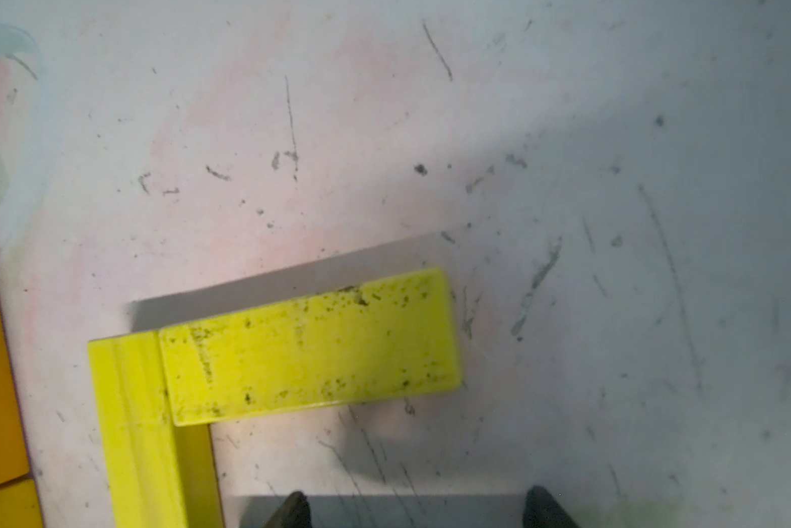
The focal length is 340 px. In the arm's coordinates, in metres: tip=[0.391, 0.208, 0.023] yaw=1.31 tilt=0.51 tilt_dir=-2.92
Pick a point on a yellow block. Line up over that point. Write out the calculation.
Yellow block: at (358, 344)
Spot straight below the gripper: (419, 482)
Error right in the picture ≈ -0.014 m
Error up in the picture ≈ 0.041 m
Picture right, in the arm's axes = (cos(yaw), sin(yaw)) = (cos(1.31), sin(1.31)) = (0.258, 0.966)
Picture up, in the arm's axes = (-sin(yaw), cos(yaw)) = (-0.966, 0.258)
Move = error right × picture right + error up × picture up = -0.014 × (0.258, 0.966) + 0.041 × (-0.966, 0.258) = (-0.043, -0.003) m
Goal = tip + move = (0.391, 0.208) + (-0.043, -0.003) = (0.348, 0.205) m
Length of the move = √((-0.043)² + (-0.003)²) = 0.043 m
Lined up to begin with (within 0.02 m)? 0.043 ≥ 0.02, so no
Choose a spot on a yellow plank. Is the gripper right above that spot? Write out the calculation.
Yellow plank: at (8, 512)
Spot straight below the gripper: (419, 482)
Error right in the picture ≈ -0.162 m
Error up in the picture ≈ -0.026 m
Picture right, in the arm's axes = (cos(yaw), sin(yaw)) = (cos(1.31), sin(1.31)) = (0.258, 0.966)
Picture up, in the arm's axes = (-sin(yaw), cos(yaw)) = (-0.966, 0.258)
Move = error right × picture right + error up × picture up = -0.162 × (0.258, 0.966) + (-0.026) × (-0.966, 0.258) = (-0.017, -0.163) m
Goal = tip + move = (0.391, 0.208) + (-0.017, -0.163) = (0.374, 0.045) m
Length of the move = √((-0.017)² + (-0.163)²) = 0.164 m
Lined up (within 0.02 m)? 0.164 ≥ 0.02, so no
